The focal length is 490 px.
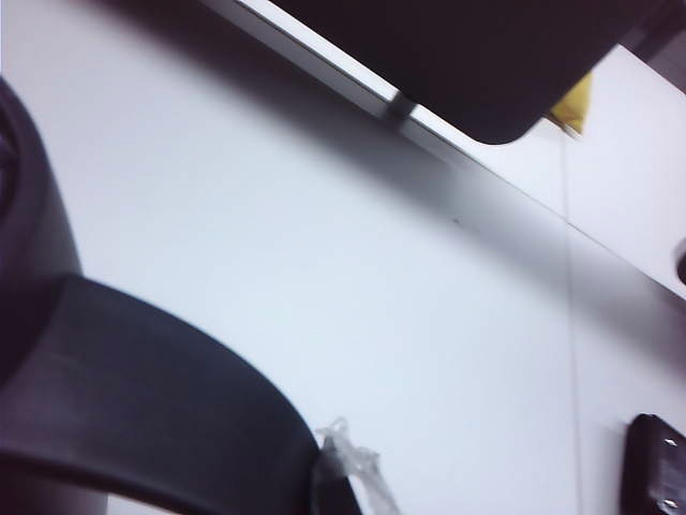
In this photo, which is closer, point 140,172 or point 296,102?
point 140,172

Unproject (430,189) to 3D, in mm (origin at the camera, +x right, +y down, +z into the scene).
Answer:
(69, -57, 416)

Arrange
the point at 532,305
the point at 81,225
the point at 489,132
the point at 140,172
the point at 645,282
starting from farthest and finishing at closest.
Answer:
the point at 645,282, the point at 489,132, the point at 532,305, the point at 140,172, the point at 81,225

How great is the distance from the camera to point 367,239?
346mm

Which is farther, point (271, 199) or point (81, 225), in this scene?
point (271, 199)

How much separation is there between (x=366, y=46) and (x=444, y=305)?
23.0cm

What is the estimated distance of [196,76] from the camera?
14.12 inches

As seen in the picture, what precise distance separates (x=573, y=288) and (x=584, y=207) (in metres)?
0.14

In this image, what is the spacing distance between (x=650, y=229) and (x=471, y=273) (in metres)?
0.33

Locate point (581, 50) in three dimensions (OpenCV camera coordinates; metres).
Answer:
(0.174, -0.154, 0.368)

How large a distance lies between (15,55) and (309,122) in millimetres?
196

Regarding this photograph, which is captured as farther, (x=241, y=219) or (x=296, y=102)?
(x=296, y=102)

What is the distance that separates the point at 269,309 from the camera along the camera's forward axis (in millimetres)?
276

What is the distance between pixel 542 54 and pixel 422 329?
234 mm

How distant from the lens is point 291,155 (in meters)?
0.36

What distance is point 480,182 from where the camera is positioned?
0.46 metres

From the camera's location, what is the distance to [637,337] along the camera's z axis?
43.5 centimetres

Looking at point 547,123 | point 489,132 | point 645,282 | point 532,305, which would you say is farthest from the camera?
point 547,123

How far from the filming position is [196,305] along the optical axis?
10.11 inches

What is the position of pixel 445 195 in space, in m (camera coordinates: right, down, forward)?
(0.083, -0.052, 0.422)

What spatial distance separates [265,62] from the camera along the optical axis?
1.342 feet

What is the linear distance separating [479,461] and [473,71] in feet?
0.97

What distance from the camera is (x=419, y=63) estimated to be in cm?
41.0
